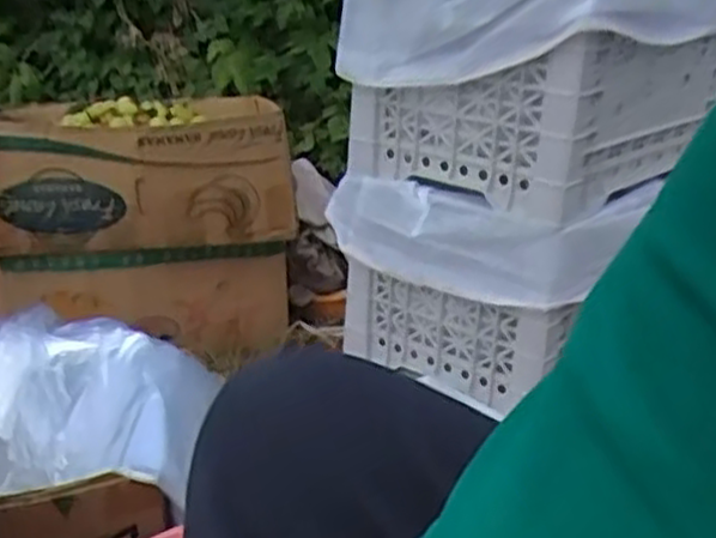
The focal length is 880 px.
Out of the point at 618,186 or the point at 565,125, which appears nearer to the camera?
the point at 565,125

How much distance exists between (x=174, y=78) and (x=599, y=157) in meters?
1.496

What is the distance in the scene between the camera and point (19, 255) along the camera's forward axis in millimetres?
1522

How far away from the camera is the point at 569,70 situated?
2.750 ft

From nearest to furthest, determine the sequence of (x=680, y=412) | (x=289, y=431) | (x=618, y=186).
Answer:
(x=680, y=412), (x=289, y=431), (x=618, y=186)

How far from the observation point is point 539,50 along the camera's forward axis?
858 millimetres

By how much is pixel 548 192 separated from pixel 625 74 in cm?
16.1

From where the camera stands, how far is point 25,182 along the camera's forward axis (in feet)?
4.831

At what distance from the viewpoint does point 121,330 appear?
1.187 m

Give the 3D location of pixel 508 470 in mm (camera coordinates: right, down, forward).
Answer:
(45, 61, 261)

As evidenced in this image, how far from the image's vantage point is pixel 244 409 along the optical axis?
0.510m

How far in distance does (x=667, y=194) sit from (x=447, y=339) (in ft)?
2.652

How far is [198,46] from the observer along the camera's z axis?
92.73 inches

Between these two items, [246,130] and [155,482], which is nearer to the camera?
[155,482]

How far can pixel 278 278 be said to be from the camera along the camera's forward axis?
180.2cm

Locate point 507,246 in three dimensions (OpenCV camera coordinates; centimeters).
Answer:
(15.7, -2.3, 92.6)

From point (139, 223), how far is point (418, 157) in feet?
2.363

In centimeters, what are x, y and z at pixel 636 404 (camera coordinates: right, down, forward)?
(7.2, 3.5, 22.5)

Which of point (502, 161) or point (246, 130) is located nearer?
point (502, 161)

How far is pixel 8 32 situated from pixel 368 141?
1.475 m

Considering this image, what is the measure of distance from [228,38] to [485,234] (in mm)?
1515

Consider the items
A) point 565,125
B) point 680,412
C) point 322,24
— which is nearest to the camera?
point 680,412

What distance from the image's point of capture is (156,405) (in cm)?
100.0
